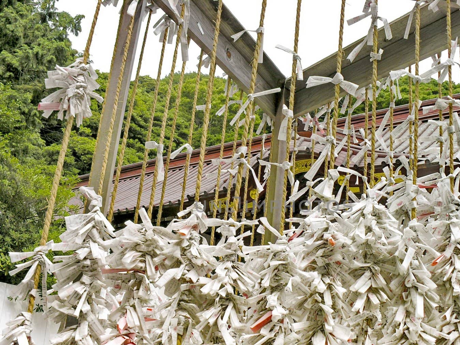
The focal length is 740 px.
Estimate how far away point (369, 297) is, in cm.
213.9
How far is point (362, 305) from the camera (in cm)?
212.5
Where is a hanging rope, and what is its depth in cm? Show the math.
Position in the image: (416, 104)
Opposite edges: (414, 217), (417, 6)
Apparent span = √((417 - 414)² + (217 - 6)²) = 211 px
Physical span ≈ 69.5 cm
Distance from the camera = focal length · physical span / apparent span = 740 · 69.5 / 211 = 243.7 cm
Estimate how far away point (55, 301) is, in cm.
206.2
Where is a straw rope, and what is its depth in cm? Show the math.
Position in the image: (128, 122)
Opposite edges: (108, 220), (150, 9)
Apparent span = √((150 - 108)² + (220 - 9)²) = 215 px
Physical span ≈ 76.6 cm
Distance from the camera = focal length · physical span / apparent span = 740 · 76.6 / 215 = 263.6 cm
